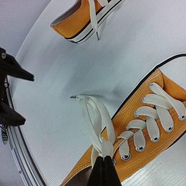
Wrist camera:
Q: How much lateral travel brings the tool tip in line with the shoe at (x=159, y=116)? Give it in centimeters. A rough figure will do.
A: 5 cm right to line up with the shoe at (x=159, y=116).
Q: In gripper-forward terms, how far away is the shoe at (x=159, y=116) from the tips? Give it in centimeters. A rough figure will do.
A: Looks like 4 cm.
